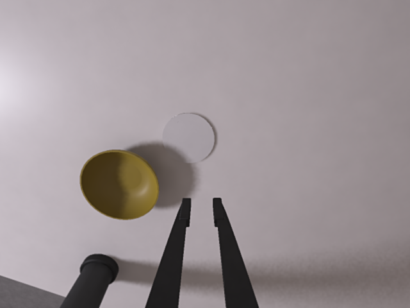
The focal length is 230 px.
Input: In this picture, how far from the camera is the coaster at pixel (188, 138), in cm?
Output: About 44.2 cm.
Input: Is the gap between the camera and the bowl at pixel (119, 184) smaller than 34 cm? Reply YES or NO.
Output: NO
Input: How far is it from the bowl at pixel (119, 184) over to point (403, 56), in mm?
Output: Roughly 574 mm.
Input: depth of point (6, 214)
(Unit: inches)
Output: Roughly 20.5 in from the viewpoint.
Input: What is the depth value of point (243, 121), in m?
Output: Around 0.432 m.
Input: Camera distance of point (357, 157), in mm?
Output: 454 mm or so.
